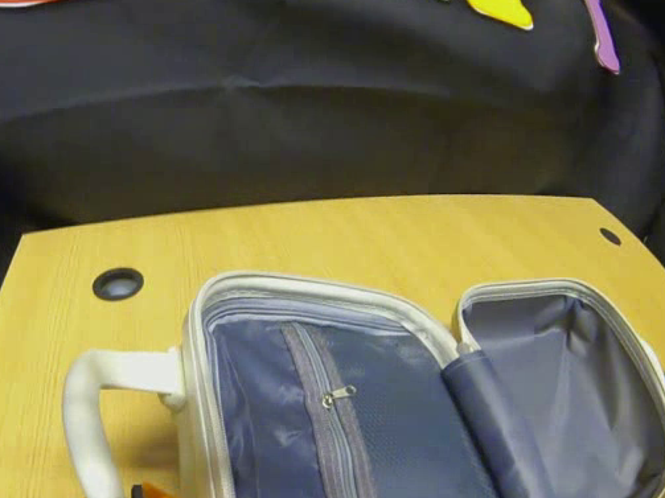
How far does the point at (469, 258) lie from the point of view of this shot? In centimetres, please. 51 centimetres
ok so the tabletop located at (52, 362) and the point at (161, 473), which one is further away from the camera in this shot The tabletop located at (52, 362)
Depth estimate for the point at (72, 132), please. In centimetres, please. 36 centimetres
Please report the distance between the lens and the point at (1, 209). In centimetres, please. 37 centimetres
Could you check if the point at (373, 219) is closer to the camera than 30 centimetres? No
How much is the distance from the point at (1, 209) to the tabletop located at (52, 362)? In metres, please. 0.25 metres
